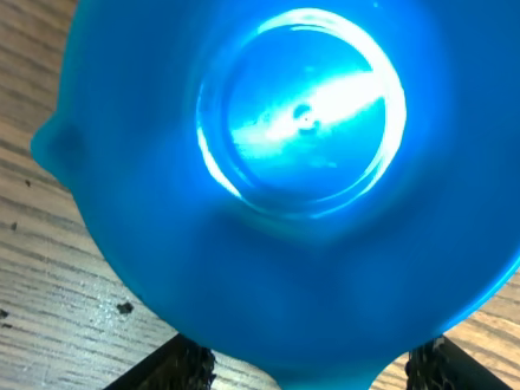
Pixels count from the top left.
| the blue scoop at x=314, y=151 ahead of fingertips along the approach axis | 31 mm. |
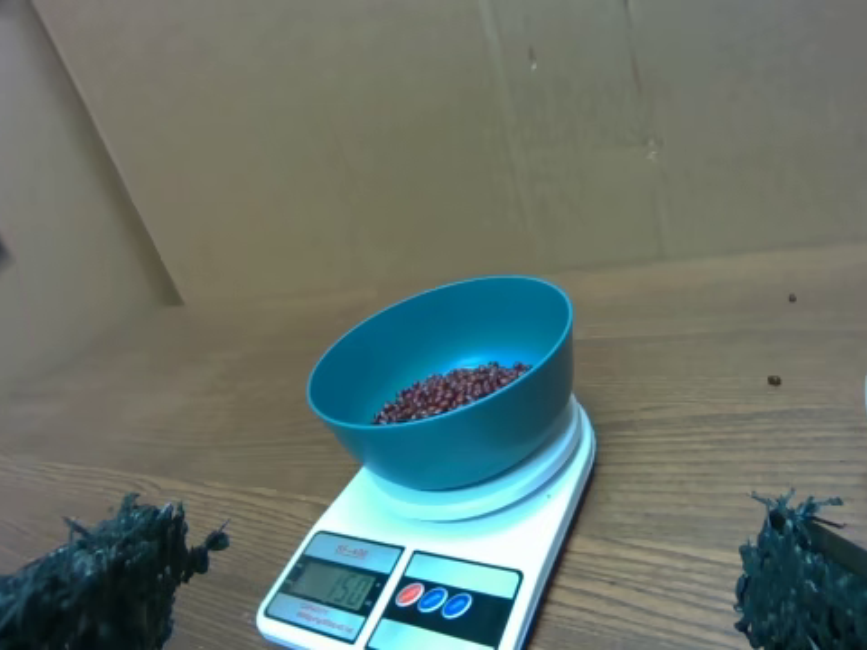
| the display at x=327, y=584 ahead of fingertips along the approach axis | 164 mm. |
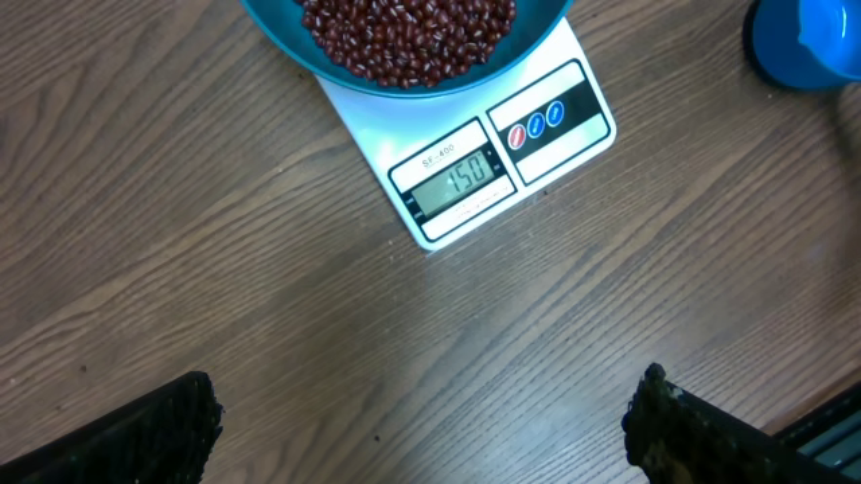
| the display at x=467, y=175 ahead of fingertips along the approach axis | 205 mm. |
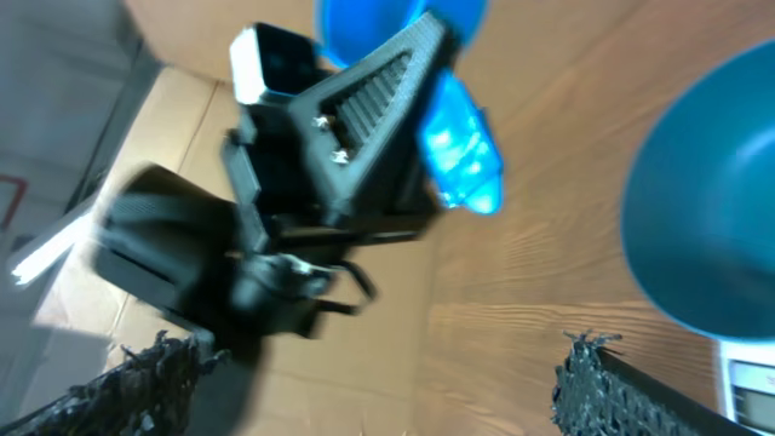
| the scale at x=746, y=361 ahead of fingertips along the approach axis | 127 mm. |
